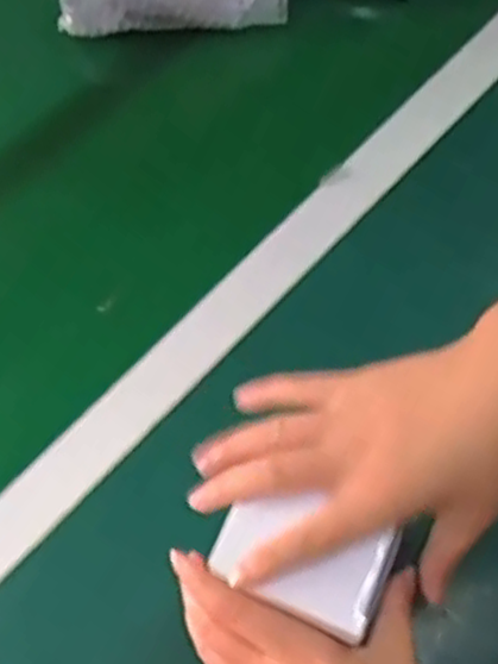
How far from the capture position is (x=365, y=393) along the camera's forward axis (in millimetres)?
375

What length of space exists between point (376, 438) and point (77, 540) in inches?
11.06

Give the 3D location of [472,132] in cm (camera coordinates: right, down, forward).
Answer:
(17.8, -15.9, 69.1)

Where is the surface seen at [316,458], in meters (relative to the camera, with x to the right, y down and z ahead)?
(0.029, 0.055, 0.368)

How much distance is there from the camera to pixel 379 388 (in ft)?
1.22

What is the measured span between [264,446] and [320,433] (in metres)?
0.03

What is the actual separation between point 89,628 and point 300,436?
25.6 cm

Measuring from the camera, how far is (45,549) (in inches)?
21.89

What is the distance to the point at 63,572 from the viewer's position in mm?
556

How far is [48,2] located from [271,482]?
578mm

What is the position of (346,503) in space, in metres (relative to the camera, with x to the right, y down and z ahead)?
(0.041, 0.073, 0.361)

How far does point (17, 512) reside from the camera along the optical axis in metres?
0.55

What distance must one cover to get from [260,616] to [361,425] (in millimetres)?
96

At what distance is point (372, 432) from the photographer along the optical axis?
36.5 centimetres

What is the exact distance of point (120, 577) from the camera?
569mm

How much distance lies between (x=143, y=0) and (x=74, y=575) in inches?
18.79

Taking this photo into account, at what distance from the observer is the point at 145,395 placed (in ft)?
1.96

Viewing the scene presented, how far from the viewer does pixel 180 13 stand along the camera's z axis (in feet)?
2.42
